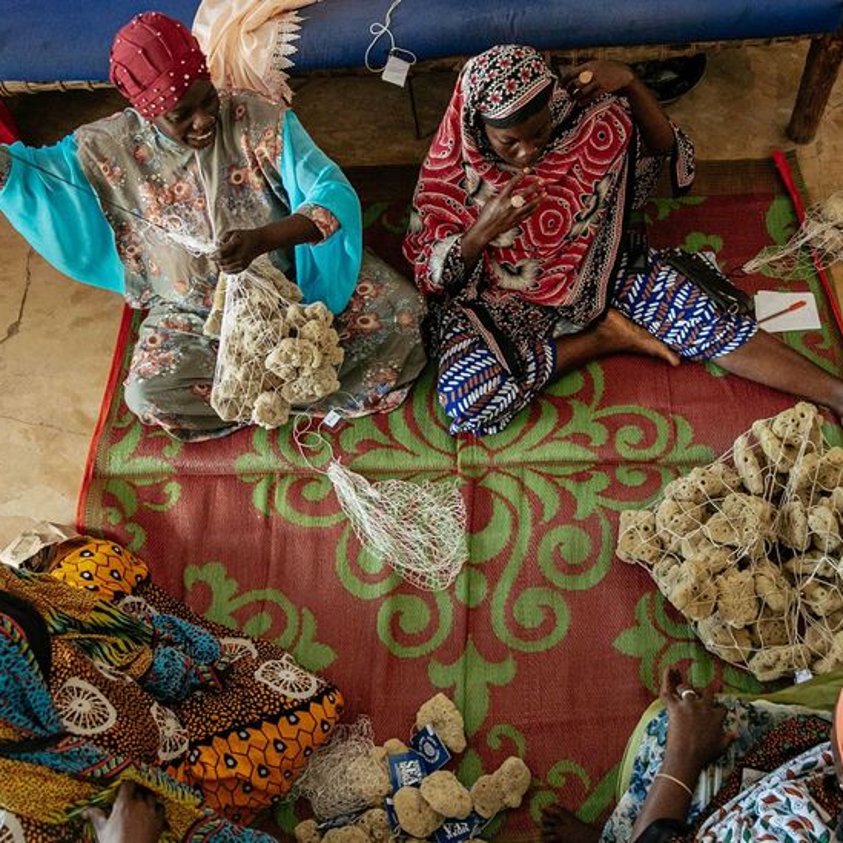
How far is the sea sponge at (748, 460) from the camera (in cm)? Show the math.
Endpoints: (740, 435), (760, 495)
Physical span: about 15.8 cm
Span in pixels = sqrt((760 - 740)^2 + (495 - 435)^2) = 63 px
Focal length: about 1020 px
Depth = focal length * physical span / span in pixels = 1020 * 15.8 / 63 = 255.8 cm
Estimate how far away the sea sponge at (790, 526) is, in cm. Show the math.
Endpoints: (793, 500), (798, 552)
Physical span: about 12.6 cm
Span in pixels = sqrt((798 - 793)^2 + (552 - 500)^2) = 52 px
Depth = focal length * physical span / span in pixels = 1020 * 12.6 / 52 = 247.2 cm
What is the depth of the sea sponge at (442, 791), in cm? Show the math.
Endpoints: (428, 775), (466, 817)
Physical span: about 12.4 cm
Span in pixels = sqrt((466 - 428)^2 + (817 - 775)^2) = 57 px
Depth = focal length * physical span / span in pixels = 1020 * 12.4 / 57 = 221.9 cm
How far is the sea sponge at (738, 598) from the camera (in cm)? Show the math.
Endpoints: (735, 569), (735, 628)
Physical span: about 13.9 cm
Span in pixels = 628 - 569 = 59 px
Depth = focal length * physical span / span in pixels = 1020 * 13.9 / 59 = 240.3 cm
